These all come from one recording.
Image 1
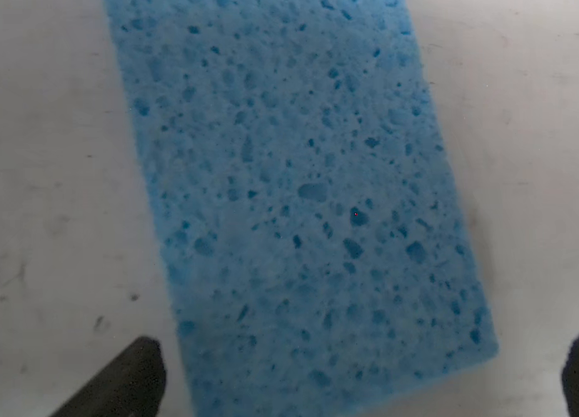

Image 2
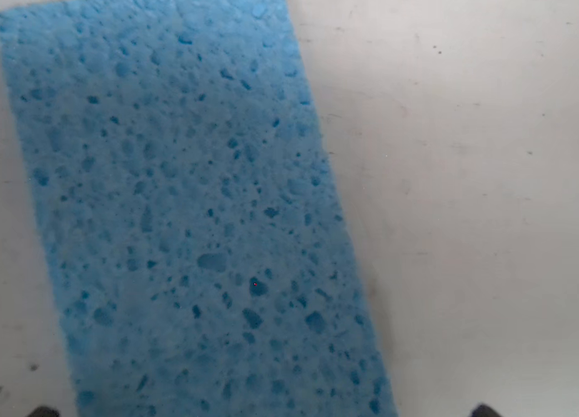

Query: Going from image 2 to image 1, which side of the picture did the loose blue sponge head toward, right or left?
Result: Right.
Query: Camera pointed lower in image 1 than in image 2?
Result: Yes.
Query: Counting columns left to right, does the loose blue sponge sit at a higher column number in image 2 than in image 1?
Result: No.
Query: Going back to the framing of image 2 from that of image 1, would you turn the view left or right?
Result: Right.
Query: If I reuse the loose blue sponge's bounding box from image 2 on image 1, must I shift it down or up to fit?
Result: Up.
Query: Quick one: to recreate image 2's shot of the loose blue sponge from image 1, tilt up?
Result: Yes.
